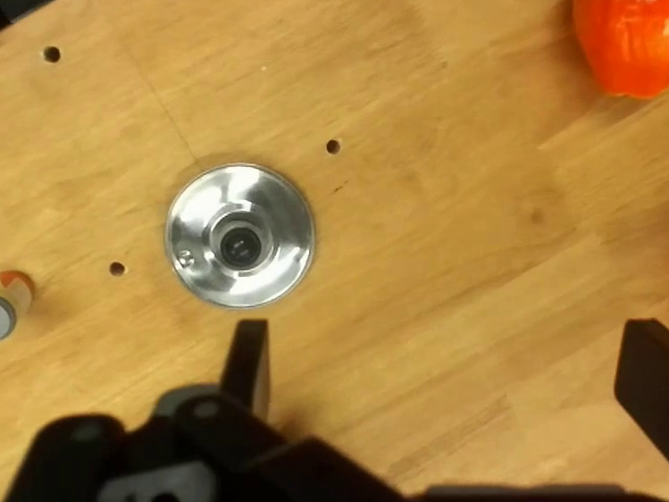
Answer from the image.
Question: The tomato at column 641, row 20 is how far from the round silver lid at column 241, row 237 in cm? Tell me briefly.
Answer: approx 25.6 centimetres

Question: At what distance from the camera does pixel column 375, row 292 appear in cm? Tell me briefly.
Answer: Approximately 44.7 centimetres.

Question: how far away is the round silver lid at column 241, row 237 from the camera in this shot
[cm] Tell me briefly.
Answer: The depth is 39.4 centimetres.

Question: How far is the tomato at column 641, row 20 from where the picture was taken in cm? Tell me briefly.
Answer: 36.6 centimetres or so.

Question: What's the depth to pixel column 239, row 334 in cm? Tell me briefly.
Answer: It's about 14.6 centimetres away.

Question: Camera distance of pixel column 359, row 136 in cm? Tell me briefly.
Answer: 42.0 centimetres from the camera.

